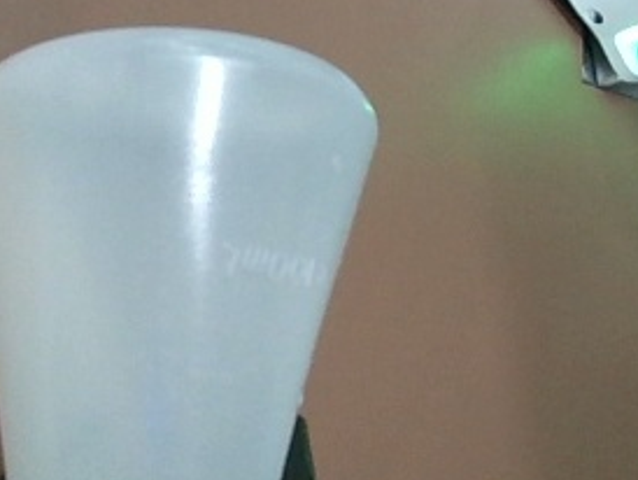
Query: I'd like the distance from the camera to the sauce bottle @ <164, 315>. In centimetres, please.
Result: Around 12 centimetres.
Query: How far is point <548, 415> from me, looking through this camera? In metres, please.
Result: It's 0.47 metres away.
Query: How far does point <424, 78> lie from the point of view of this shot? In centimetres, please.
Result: Around 46 centimetres.
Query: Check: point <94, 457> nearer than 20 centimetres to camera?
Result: Yes
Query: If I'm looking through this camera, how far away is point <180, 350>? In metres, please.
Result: The camera is 0.12 metres from point <180, 350>.
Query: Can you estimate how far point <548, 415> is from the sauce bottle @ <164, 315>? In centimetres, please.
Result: The distance is about 39 centimetres.
